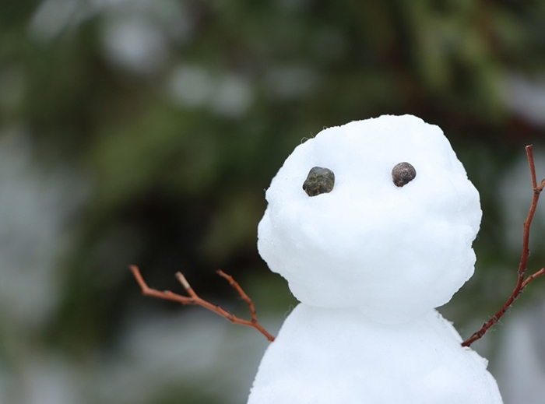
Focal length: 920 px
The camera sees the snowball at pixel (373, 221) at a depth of 48.3 centimetres.
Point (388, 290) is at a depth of 49.8 centimetres.
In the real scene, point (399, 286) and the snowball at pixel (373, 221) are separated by 4.1 centimetres, point to point.
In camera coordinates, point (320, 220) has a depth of 49.1 centimetres.
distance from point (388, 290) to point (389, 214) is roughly 4.4 centimetres
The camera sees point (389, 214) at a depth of 48.4 centimetres.
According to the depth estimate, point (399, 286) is 49.7 centimetres from the camera.
